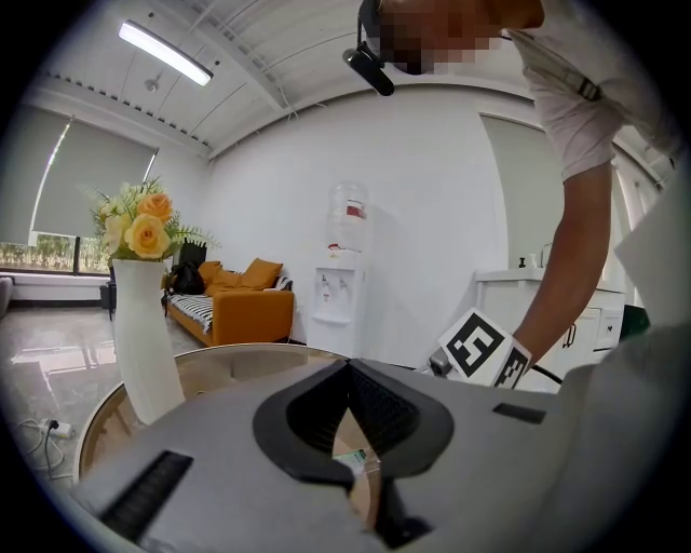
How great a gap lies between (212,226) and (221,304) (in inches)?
85.82

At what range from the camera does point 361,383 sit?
8.7cm

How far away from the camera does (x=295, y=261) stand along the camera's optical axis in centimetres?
146.0

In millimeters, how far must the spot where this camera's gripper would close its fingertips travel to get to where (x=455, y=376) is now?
132

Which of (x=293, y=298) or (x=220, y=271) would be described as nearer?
(x=293, y=298)

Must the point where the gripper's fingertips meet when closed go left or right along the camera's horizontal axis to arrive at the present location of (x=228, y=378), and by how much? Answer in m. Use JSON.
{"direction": "left", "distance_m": 0.372}

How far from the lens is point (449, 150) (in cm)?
103.3

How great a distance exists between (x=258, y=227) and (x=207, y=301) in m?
0.955

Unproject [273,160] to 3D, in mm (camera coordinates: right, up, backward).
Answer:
(-925, 1467, -1716)

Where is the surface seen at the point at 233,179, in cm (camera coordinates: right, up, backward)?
(-176.0, 149.8, -202.8)

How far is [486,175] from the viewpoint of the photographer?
93.3 centimetres

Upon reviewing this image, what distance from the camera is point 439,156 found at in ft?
3.486

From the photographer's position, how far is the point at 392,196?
1.186 metres

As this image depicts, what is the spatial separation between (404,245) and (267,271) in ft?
3.918

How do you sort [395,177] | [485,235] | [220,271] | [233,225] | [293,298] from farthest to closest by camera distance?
[233,225] → [220,271] → [293,298] → [395,177] → [485,235]

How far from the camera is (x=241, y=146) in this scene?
6.926 feet

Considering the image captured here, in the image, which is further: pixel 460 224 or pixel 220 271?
pixel 220 271

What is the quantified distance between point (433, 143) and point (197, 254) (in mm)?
3344

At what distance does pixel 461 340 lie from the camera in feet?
0.492

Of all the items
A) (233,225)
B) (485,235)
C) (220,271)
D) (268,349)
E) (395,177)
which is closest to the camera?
(268,349)

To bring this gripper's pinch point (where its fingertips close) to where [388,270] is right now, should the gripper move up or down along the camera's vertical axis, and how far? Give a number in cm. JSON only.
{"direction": "up", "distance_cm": 9.1}

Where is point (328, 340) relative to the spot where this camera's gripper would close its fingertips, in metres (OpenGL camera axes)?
(-0.116, -0.340, -0.831)

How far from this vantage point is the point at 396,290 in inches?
44.90

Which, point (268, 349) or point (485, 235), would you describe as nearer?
point (268, 349)

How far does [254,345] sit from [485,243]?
56.72 inches

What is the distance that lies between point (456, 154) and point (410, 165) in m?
0.411

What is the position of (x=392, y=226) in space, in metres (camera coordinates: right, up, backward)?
(0.345, 0.373, -1.176)
